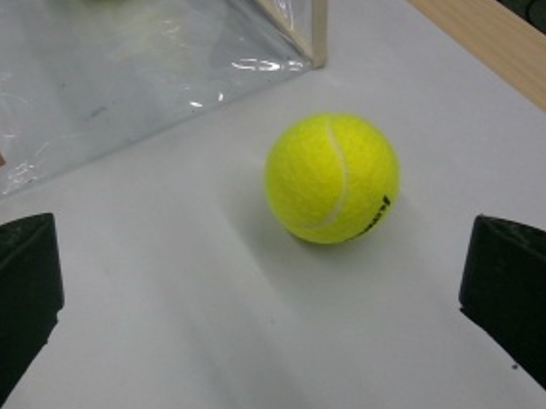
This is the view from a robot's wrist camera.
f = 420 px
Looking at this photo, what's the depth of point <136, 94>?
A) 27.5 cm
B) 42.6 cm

A)

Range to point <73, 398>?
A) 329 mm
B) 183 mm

B)

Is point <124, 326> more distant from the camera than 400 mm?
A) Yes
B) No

B)

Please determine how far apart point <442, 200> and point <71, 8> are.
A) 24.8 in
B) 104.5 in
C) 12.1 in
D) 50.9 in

C)

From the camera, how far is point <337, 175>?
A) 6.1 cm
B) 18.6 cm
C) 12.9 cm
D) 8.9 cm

B)

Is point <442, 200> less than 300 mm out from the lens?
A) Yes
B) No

A)

